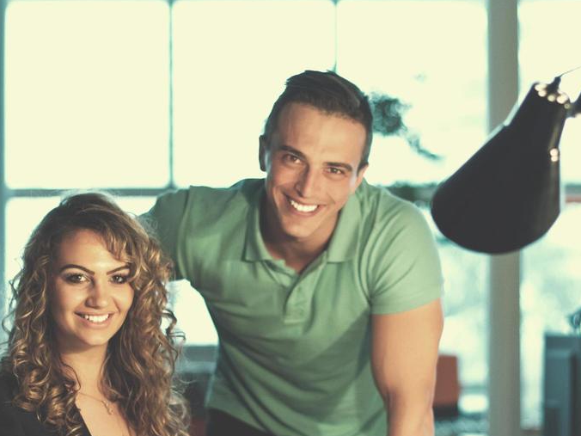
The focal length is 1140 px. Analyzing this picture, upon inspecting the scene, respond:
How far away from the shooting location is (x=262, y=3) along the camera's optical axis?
6.27 meters

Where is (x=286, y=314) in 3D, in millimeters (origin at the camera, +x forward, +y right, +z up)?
(2155, -7, -182)

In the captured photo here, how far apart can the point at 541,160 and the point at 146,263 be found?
0.87 meters

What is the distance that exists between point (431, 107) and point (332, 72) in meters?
4.13

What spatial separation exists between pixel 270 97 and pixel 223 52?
1.24 feet

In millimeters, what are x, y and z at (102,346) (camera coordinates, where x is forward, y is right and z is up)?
(1914, -315, -215)

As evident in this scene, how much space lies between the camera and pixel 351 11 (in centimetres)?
627

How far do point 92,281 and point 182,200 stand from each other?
0.41 meters

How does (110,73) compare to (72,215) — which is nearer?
(72,215)

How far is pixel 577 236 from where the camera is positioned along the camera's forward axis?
6.03m

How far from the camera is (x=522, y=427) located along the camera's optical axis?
5134mm

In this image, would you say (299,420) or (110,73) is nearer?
(299,420)

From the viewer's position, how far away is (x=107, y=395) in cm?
190

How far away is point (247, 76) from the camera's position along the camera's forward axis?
6238 millimetres

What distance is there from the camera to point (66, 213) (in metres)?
1.93

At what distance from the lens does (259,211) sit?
220 centimetres

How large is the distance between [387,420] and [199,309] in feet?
12.5

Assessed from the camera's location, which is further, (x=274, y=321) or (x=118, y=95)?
(x=118, y=95)

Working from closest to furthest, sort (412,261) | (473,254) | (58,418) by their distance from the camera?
(58,418) → (412,261) → (473,254)

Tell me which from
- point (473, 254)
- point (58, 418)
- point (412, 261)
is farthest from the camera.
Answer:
point (473, 254)

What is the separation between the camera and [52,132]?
20.2 ft

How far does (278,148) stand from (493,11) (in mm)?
2877

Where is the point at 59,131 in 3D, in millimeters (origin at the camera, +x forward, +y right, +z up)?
(6158, -1235, 463)
